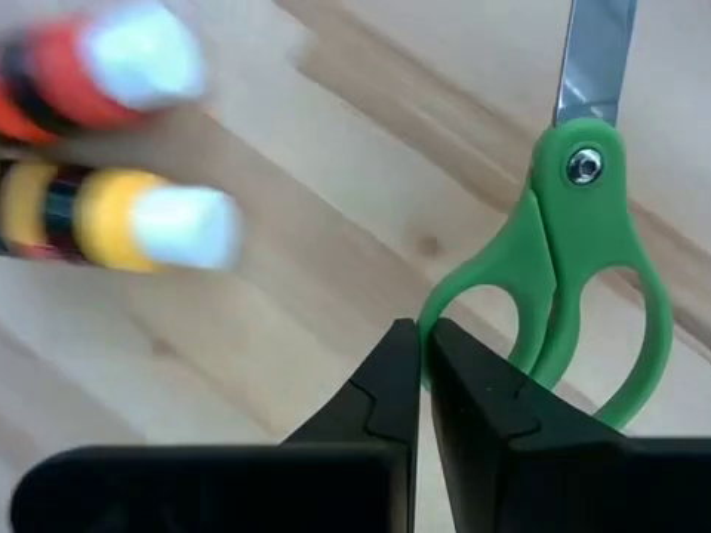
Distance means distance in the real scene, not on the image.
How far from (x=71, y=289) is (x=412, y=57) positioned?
16.8cm

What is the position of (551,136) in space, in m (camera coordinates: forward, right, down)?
(0.090, 0.038, -0.025)

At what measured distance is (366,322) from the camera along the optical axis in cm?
17.5

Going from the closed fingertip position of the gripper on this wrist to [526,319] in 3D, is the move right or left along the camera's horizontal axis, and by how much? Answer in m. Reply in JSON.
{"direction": "right", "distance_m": 0.020}

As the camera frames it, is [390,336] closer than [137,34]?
Yes

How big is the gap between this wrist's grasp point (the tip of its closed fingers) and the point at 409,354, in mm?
23

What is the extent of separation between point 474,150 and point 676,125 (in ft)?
0.191

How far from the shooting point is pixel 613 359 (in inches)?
6.00

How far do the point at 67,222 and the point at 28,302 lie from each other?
0.079 m

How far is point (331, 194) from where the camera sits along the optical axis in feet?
0.552

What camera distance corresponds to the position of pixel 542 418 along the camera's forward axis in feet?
0.207

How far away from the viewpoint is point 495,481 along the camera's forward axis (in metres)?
0.065

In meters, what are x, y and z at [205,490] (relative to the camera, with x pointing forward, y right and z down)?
(0.036, -0.011, 0.017)

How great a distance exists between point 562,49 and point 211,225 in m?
0.120

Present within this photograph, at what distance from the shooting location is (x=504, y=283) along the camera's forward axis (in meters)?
0.102

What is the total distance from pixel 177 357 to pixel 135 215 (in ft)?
0.228

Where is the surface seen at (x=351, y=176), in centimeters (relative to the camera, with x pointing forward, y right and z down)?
(16.5, -0.1, -3.0)

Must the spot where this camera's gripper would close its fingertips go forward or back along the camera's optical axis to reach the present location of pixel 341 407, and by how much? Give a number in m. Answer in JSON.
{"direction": "back", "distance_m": 0.041}

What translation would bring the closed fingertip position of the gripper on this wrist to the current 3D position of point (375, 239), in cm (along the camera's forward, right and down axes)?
(5.9, -1.1, -2.7)

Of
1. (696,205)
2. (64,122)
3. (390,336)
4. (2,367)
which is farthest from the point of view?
(2,367)

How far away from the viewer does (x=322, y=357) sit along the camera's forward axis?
0.183m

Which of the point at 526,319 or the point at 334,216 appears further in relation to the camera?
the point at 334,216

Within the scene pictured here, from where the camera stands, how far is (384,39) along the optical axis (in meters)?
0.152

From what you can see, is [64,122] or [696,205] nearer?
[696,205]

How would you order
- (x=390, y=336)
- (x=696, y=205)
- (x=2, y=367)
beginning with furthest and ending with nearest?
(x=2, y=367), (x=696, y=205), (x=390, y=336)

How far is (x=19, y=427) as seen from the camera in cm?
23.8

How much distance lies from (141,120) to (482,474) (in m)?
0.170
